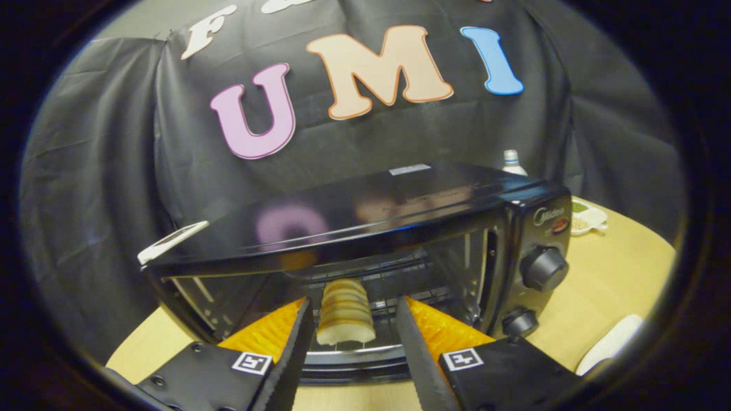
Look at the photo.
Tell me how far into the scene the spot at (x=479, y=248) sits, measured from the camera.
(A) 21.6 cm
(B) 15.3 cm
B

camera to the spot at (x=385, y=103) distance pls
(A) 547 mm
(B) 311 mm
A

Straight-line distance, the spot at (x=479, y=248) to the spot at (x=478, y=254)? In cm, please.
0.7 cm

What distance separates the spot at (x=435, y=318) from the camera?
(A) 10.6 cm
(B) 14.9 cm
A

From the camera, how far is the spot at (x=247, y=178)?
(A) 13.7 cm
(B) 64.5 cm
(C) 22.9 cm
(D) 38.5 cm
B

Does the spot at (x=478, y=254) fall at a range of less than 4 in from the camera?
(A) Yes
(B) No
B

